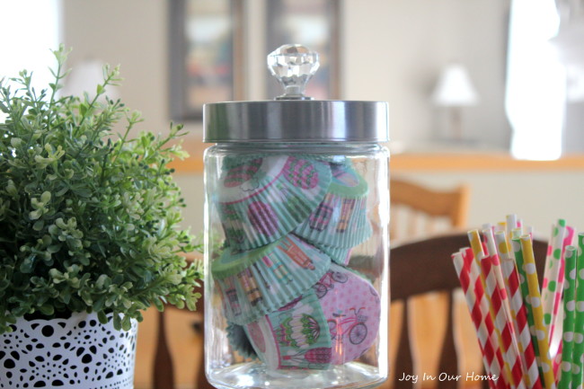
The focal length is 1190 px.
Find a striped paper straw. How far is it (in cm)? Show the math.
Location: (487, 302)
Edge pixels: (471, 230), (510, 383)
Span in pixels = √((510 − 471)² + (383 − 230)²) = 158 px
True span ≈ 9.7 cm
Distance from the camera = focal length × true span ÷ span in pixels = 1190 × 9.7 ÷ 158 = 73.1 cm
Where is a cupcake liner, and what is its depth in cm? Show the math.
Location: (320, 323)
Edge pixels: (257, 354), (379, 298)
Span in pixels = √((379 − 257)² + (354 − 298)²) = 134 px
True span ≈ 7.8 cm
Distance from the camera = focal length × true span ÷ span in pixels = 1190 × 7.8 ÷ 134 = 69.3 cm
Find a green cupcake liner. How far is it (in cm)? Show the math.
Location: (267, 277)
Edge pixels: (222, 294), (325, 254)
Span in pixels = √((325 − 222)² + (294 − 254)²) = 110 px
True span ≈ 6.4 cm
Distance from the camera = focal length × true span ÷ span in pixels = 1190 × 6.4 ÷ 110 = 69.2 cm
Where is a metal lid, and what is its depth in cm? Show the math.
Location: (295, 110)
Edge pixels: (203, 110), (386, 111)
Span in pixels = √((386 − 203)² + (111 − 110)²) = 183 px
True span ≈ 10.5 cm
Distance from the camera = focal length × true span ÷ span in pixels = 1190 × 10.5 ÷ 183 = 68.3 cm
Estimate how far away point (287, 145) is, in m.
0.68
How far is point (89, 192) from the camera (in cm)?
69.9
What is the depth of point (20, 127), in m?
0.71
